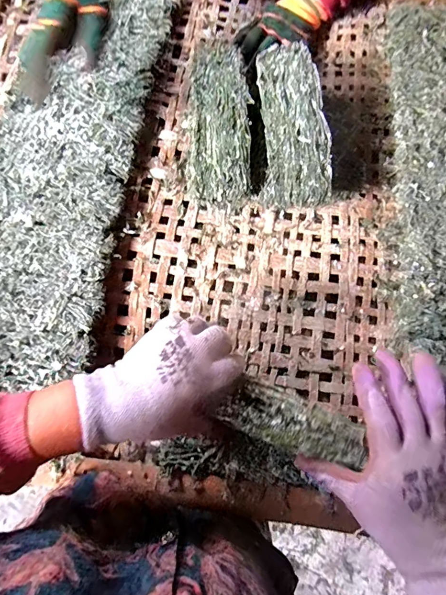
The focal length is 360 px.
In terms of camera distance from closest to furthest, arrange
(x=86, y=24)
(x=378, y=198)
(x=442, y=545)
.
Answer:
1. (x=442, y=545)
2. (x=86, y=24)
3. (x=378, y=198)

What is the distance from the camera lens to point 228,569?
27.1cm

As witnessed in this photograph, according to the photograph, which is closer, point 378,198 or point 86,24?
point 86,24

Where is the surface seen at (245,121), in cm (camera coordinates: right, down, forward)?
(2.5, -19.8, 40.2)

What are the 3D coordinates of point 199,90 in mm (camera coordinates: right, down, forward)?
(-27, -241, 416)

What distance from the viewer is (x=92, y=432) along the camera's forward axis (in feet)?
0.87

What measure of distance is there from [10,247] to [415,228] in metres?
0.50

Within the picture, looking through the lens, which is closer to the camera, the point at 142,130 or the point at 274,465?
the point at 274,465

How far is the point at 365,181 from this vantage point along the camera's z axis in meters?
0.48

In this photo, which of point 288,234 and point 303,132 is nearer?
point 303,132

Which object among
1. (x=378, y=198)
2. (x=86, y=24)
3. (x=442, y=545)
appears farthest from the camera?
(x=378, y=198)

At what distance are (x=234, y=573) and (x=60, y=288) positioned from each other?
32.7cm

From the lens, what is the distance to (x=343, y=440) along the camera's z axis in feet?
1.04

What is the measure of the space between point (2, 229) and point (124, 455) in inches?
12.48

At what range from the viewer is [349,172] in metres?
0.44

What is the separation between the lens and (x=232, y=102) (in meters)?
0.41

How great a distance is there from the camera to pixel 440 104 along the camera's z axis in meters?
0.49

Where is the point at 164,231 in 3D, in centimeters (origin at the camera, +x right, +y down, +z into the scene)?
(-7.5, -8.3, 45.4)

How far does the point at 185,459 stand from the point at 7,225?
1.179ft

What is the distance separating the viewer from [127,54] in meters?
0.52

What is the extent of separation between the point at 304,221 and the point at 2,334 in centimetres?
39.1

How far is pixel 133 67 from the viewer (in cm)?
50.8

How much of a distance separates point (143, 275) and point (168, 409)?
0.20 metres
